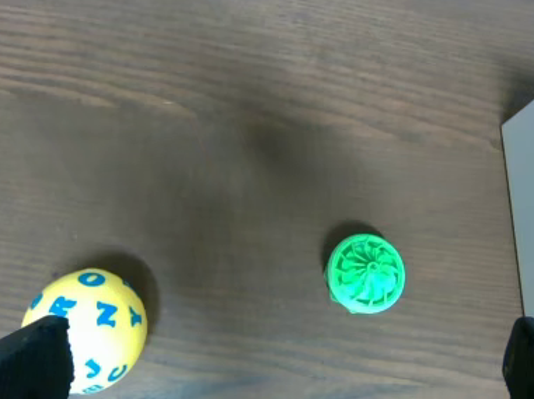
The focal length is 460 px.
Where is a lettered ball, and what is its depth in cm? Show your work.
Pixel: (90, 297)
Endpoints: (57, 278), (125, 373)
Size in the image = √((125 − 57)² + (373 − 278)²) = 117 px
Physical size ≈ 6.3 cm
Distance from the camera = focal length × physical size / size in the image = 460 × 6.3 / 117 = 24.8 cm
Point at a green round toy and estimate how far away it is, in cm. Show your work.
Pixel: (365, 266)
Endpoints: (325, 273), (404, 273)
Size in the image = 404 − 325 = 79 px
Physical size ≈ 5.2 cm
Distance from the camera = focal length × physical size / size in the image = 460 × 5.2 / 79 = 30.3 cm
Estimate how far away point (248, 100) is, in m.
0.364
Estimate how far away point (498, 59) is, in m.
0.415
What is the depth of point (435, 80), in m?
0.396
